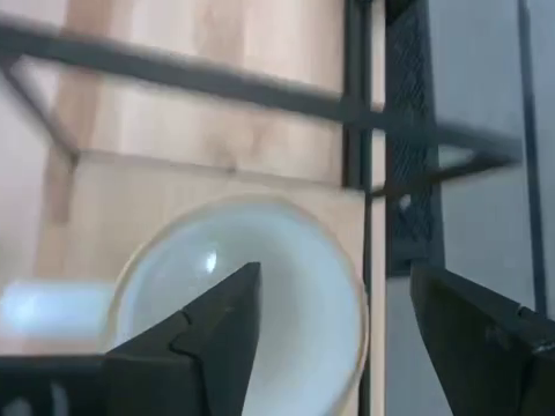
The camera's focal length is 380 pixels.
Q: Which sits in front relative to the camera, point <420, 350> or point <145, 34>?
a) point <420, 350>
b) point <145, 34>
A: b
Q: Depth estimate for point <509, 193>, please.
a) 97 cm
b) 240 cm
c) 152 cm
d) 378 cm
A: c
Q: In three-dimensional space, how far apart are point <486, 164> and point <420, 350>?
a) 517 cm
b) 257 cm
c) 128 cm
d) 64 cm
A: c
Q: If you stretched a string from point <424, 131> straight to point <397, 339>, how long would it be?
a) 125 cm
b) 68 cm
A: a
Q: Verify: point <486, 164> has smaller depth from the camera than point <397, 339>.
a) Yes
b) No
A: a
Q: Tell me the depth offset from point <424, 131> to point <512, 59>.
a) 149 cm
b) 104 cm
c) 213 cm
A: a
Q: How far apart are point <509, 193> and point <512, 59> in real space, point to point?
a) 64 cm
b) 7 cm
c) 15 cm
d) 31 cm
A: a
